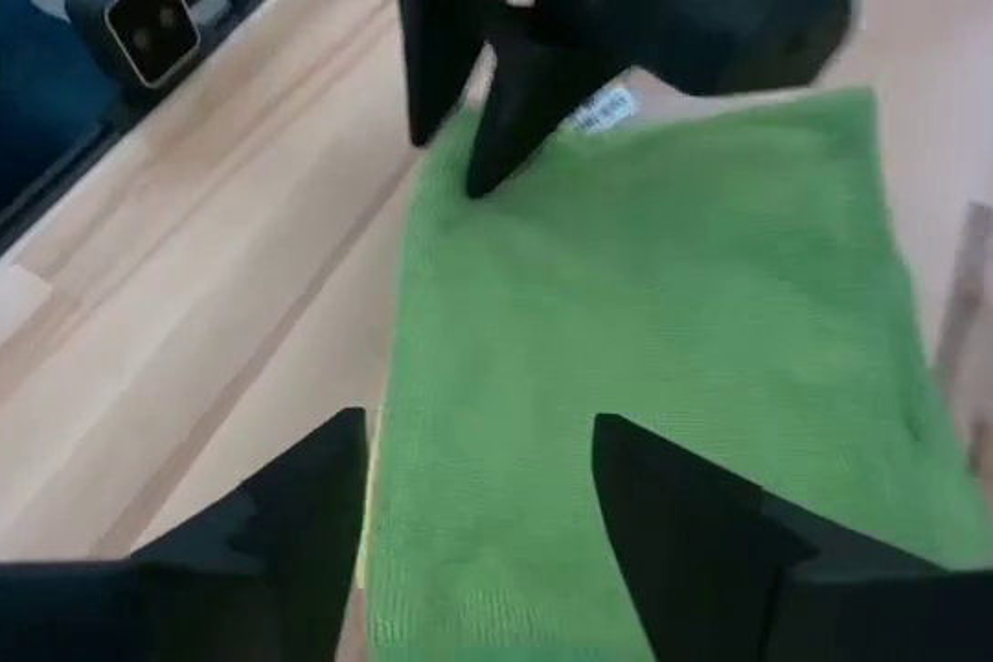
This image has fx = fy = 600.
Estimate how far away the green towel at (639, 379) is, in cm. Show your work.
Real size ≈ 19.5 cm
Edges: (384, 392), (928, 366)
Size in pixels = √((928 − 384)² + (392 − 366)²) = 545 px
Distance from the camera = focal length × real size ÷ size in pixels = 600 × 19.5 ÷ 545 = 21.5 cm
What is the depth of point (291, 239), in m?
0.262
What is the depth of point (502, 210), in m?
0.251
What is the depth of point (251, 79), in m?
0.311
